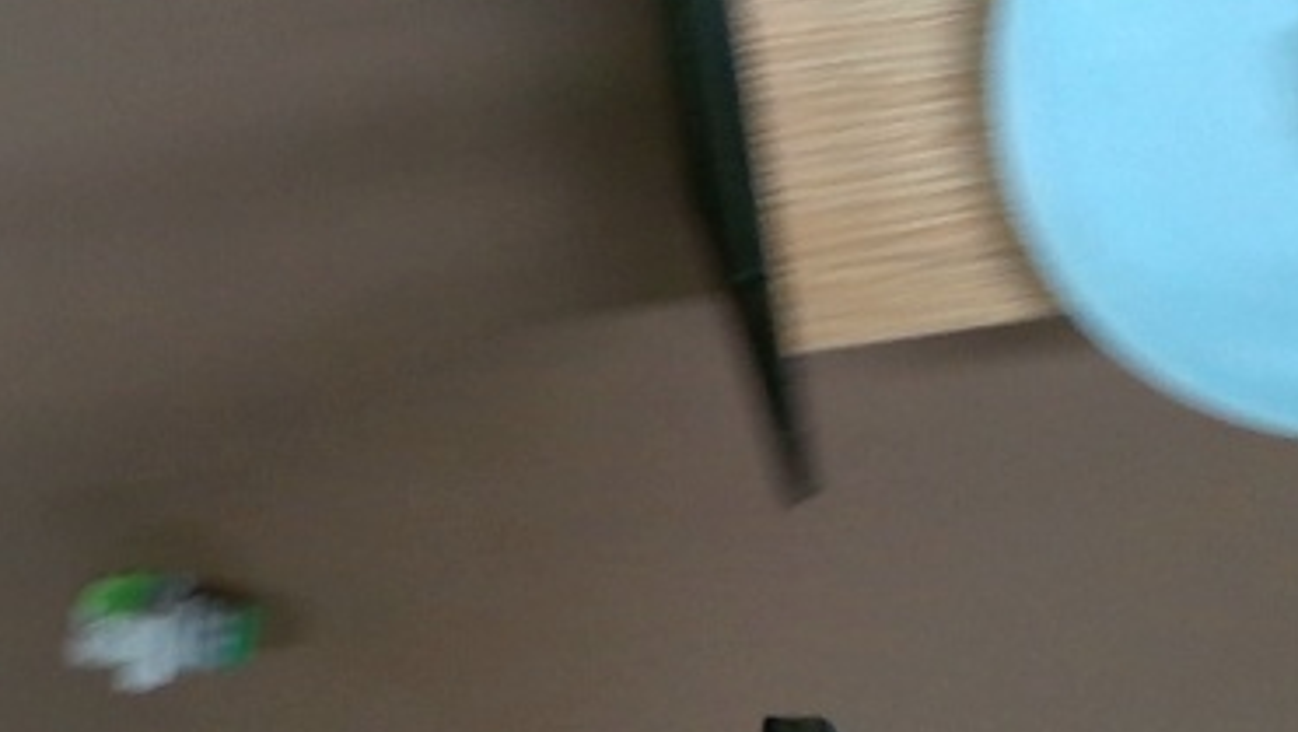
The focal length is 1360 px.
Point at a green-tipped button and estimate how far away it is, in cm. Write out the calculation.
Position in the image: (162, 625)
Endpoints: (166, 572), (166, 684)
Size in the image = 684 - 572 = 112 px
True size ≈ 4.5 cm
Depth = focal length · true size / size in the image = 1360 · 4.5 / 112 = 54.6 cm
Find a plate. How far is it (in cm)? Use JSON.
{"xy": [1215, 89], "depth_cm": 30.5}
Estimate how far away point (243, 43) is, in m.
0.501
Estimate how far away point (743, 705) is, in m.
0.554
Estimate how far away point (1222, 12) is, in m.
0.300
